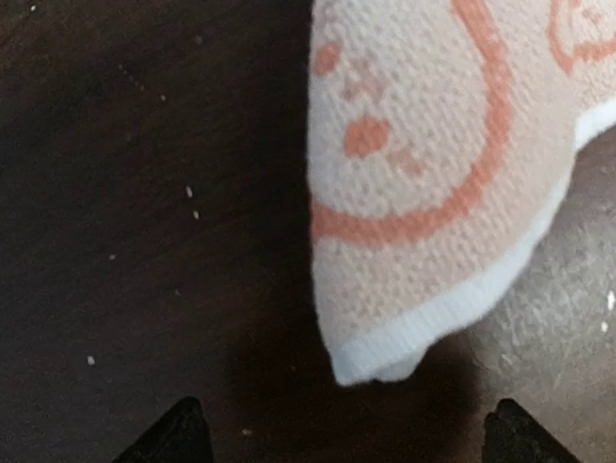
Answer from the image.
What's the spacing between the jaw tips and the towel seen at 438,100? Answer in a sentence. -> The separation between the fingertips and the towel seen at 438,100 measures 7 cm.
